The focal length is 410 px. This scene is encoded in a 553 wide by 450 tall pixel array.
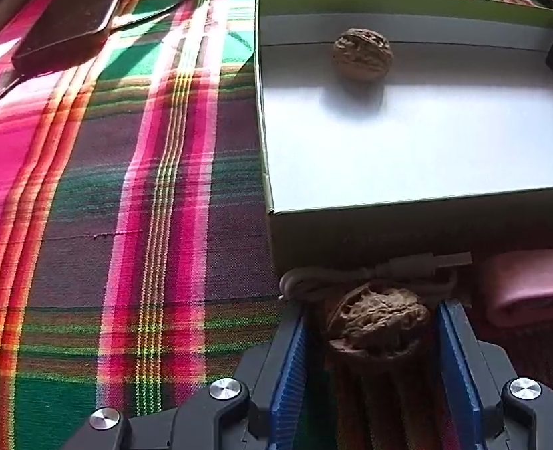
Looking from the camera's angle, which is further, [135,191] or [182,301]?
[135,191]

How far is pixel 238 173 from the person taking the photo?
169 mm

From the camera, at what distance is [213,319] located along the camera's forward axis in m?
0.133

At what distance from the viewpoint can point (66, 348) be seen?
129 millimetres

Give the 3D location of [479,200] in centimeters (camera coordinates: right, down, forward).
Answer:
(6.0, -0.7, 11.3)

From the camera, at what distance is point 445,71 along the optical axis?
20.4cm

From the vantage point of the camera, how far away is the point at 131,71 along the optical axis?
0.713ft

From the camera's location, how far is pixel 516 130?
176mm

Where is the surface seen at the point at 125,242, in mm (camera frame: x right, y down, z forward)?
(-59, 7, 153)

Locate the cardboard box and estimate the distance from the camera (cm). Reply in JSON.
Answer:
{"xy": [507, 192], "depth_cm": 11.0}

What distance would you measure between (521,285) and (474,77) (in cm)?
14.4

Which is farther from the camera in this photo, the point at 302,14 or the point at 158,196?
the point at 302,14

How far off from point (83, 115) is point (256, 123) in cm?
9.8

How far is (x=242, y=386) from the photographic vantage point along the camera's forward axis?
3.29 inches

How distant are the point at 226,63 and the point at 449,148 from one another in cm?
12.7

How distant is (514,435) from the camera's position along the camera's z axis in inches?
2.47

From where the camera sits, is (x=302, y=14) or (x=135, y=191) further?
(x=302, y=14)

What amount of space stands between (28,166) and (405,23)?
220 millimetres
